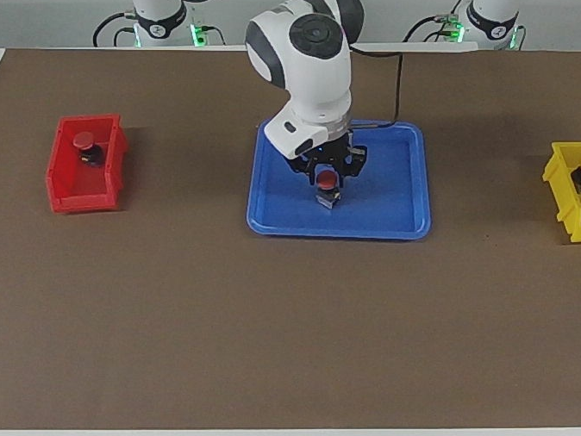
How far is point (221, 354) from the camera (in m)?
0.84
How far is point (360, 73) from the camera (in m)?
1.21
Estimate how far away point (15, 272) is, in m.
0.92
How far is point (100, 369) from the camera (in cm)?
82.5
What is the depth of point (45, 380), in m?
0.82
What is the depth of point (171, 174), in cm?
103.9
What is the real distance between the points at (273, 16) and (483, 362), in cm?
62.3
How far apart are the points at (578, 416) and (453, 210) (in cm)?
38.1
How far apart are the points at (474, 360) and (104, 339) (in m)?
0.60
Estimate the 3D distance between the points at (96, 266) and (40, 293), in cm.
9.6
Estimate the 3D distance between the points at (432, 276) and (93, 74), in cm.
84.9
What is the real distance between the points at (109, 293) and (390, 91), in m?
0.69
